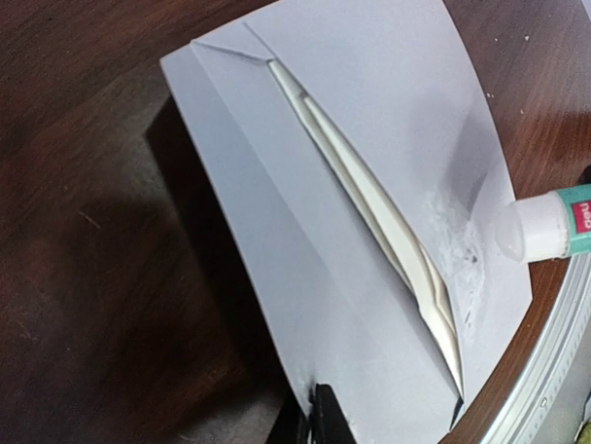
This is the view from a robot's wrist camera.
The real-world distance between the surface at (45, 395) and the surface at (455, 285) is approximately 162 millimeters.
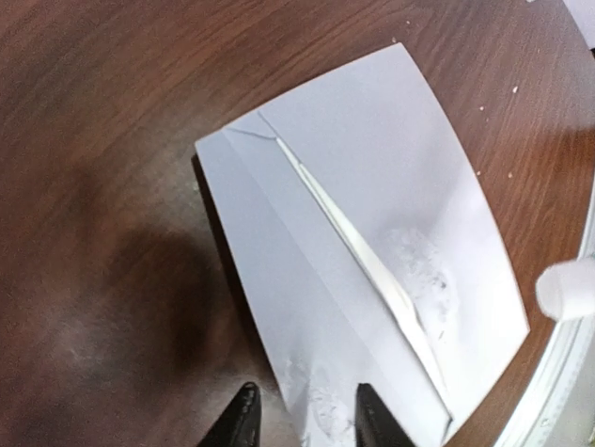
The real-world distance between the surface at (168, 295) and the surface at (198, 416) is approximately 53 millimeters.
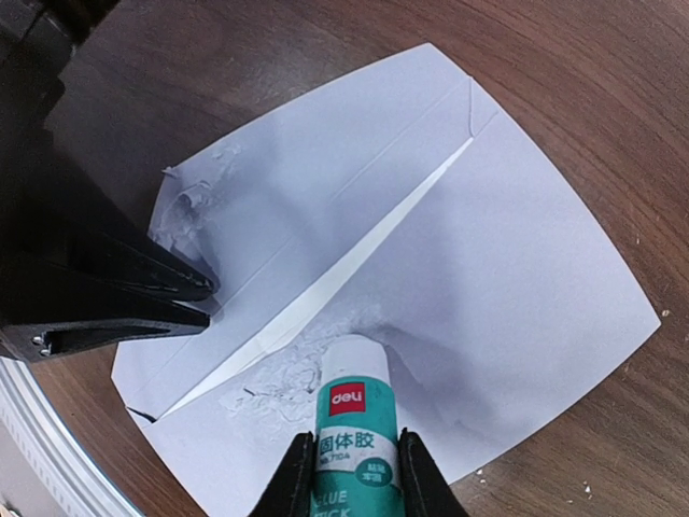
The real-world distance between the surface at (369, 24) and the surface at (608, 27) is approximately 93 millimeters.
